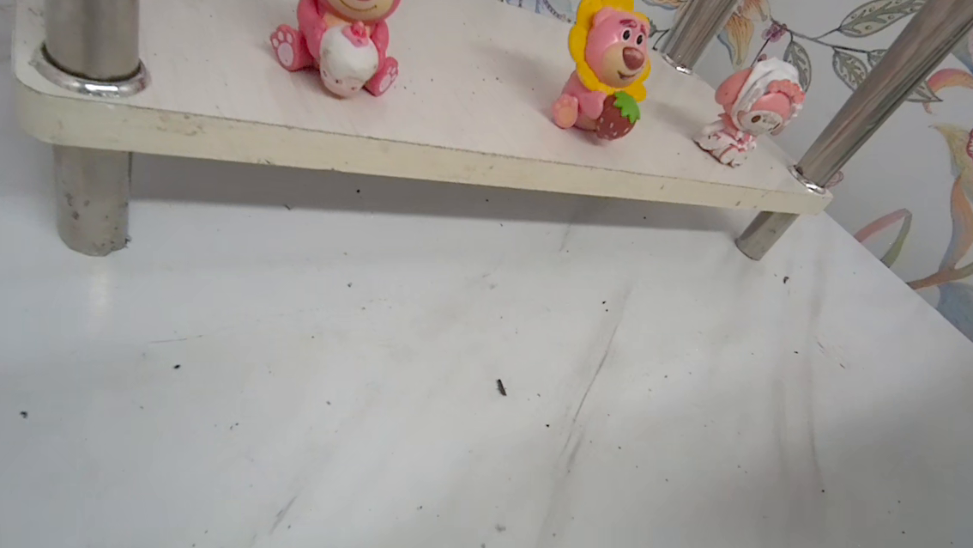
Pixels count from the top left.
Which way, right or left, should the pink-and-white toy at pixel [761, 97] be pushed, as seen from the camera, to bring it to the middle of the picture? left
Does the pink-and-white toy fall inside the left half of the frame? no
